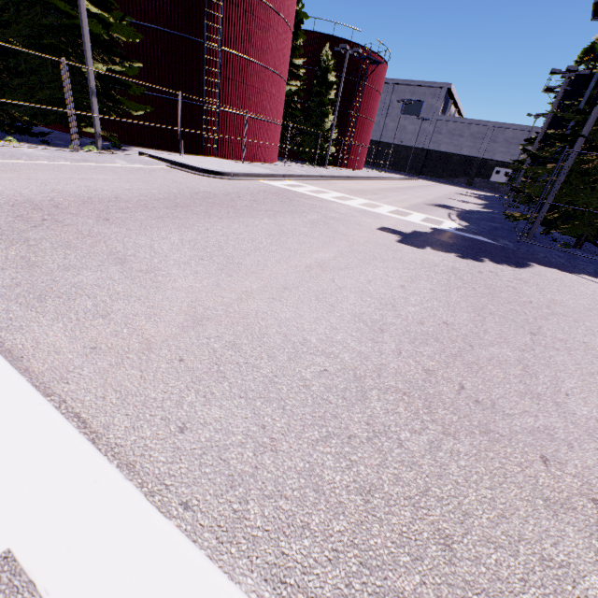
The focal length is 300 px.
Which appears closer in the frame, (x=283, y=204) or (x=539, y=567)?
(x=539, y=567)

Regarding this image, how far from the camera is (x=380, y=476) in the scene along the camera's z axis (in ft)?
6.89

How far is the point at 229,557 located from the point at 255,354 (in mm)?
1680

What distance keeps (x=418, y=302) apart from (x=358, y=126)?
38.8 meters

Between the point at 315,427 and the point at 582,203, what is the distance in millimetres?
12982

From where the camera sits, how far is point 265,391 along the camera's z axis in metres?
2.62

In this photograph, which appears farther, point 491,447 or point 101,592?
point 491,447

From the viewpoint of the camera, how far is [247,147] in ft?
71.6

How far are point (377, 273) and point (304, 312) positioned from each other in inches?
96.6

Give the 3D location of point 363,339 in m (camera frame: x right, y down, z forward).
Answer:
(0.79, 0.49, 3.63)

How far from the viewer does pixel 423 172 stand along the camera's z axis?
64.7 m

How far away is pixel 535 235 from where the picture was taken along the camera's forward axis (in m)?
13.2

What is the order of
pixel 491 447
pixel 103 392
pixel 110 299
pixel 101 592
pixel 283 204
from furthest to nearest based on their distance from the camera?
1. pixel 283 204
2. pixel 110 299
3. pixel 491 447
4. pixel 103 392
5. pixel 101 592

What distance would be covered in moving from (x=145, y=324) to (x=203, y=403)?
129 centimetres

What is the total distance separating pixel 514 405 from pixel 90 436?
373 centimetres

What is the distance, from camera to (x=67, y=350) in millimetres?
2660

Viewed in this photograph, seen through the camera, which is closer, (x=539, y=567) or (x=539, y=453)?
(x=539, y=567)

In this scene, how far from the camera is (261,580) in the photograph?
150cm

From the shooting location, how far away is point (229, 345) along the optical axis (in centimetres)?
311

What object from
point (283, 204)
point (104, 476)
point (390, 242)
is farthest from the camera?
point (283, 204)

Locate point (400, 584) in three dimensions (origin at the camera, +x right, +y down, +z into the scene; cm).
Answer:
(54, 151, 158)

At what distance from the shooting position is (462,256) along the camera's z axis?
8.14 metres

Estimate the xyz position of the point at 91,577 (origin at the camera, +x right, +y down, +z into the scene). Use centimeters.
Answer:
(-98, 131, 141)
